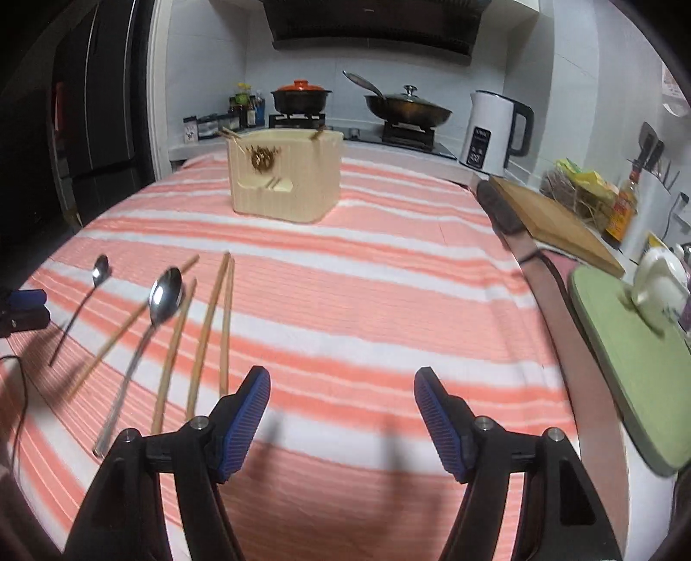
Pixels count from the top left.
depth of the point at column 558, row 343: 19.7 centimetres
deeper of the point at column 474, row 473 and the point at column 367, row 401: The point at column 367, row 401
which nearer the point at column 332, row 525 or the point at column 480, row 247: The point at column 332, row 525
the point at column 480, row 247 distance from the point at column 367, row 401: 29.2 centimetres
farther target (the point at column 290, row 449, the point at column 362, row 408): The point at column 362, row 408
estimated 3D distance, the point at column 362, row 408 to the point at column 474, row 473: 13.2 centimetres
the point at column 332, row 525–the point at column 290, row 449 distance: 5.8 centimetres
